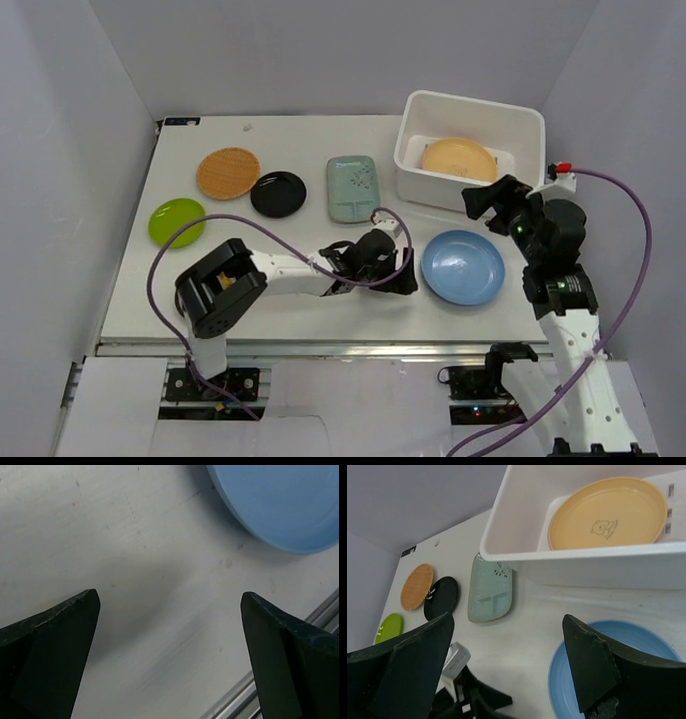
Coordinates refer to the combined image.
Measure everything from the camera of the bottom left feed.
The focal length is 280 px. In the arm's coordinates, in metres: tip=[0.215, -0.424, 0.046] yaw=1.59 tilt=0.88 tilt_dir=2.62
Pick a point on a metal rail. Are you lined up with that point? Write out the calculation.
Metal rail: pixel (324, 620)
Where the gripper would land if it went straight down: (147, 587)
Offset right in the picture ≈ 0.194 m
Offset up in the picture ≈ -0.059 m
Picture right, in the arm's axes = (cos(yaw), sin(yaw)) = (cos(1.59), sin(1.59)) = (-0.019, 1.000)
Picture up, in the arm's axes = (-sin(yaw), cos(yaw)) = (-1.000, -0.019)
Move = offset right × picture right + offset up × picture up = 0.194 × (-0.019, 1.000) + (-0.059) × (-1.000, -0.019) = (0.055, 0.195) m
Goal = tip + move = (0.215, -0.424) + (0.055, 0.195) = (0.270, -0.229) m
Length of the move = √(0.055² + 0.195²) = 0.203 m
Lined up (within 0.02 m)? 0.203 ≥ 0.02, so no
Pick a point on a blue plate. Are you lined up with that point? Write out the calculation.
Blue plate: pixel (296, 465)
Where the gripper would land if it went straight down: (147, 587)
Offset right in the picture ≈ 0.124 m
Offset up in the picture ≈ 0.083 m
Picture right, in the arm's axes = (cos(yaw), sin(yaw)) = (cos(1.59), sin(1.59)) = (-0.019, 1.000)
Picture up, in the arm's axes = (-sin(yaw), cos(yaw)) = (-1.000, -0.019)
Move = offset right × picture right + offset up × picture up = 0.124 × (-0.019, 1.000) + 0.083 × (-1.000, -0.019) = (-0.085, 0.122) m
Goal = tip + move = (0.215, -0.424) + (-0.085, 0.122) = (0.130, -0.302) m
Length of the move = √((-0.085)² + 0.122²) = 0.149 m
Lined up (within 0.02 m)? 0.149 ≥ 0.02, so no
